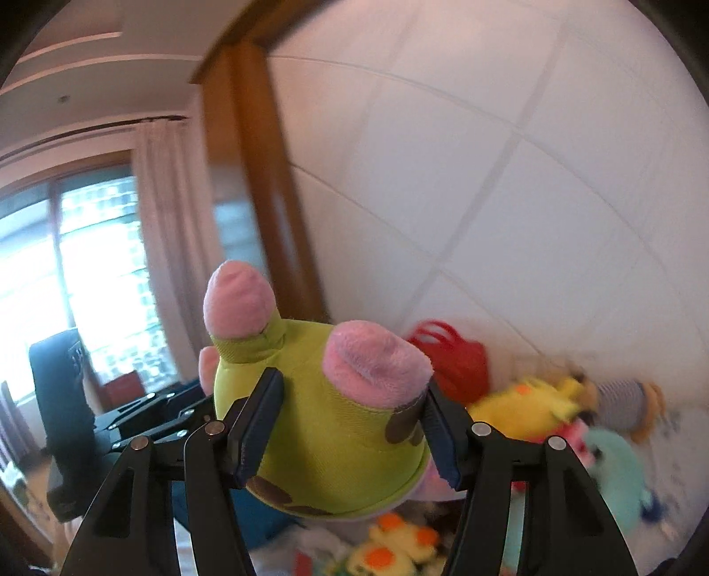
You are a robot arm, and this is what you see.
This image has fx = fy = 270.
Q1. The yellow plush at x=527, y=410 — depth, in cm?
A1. approximately 39.0 cm

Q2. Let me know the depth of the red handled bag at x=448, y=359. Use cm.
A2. approximately 62.9 cm

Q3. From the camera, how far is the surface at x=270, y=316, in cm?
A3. approximately 12.5 cm

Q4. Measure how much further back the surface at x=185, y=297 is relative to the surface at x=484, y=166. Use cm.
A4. approximately 86.0 cm

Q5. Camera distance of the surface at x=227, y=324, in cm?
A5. approximately 11.8 cm

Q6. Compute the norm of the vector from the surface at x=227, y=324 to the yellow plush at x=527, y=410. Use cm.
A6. approximately 50.2 cm

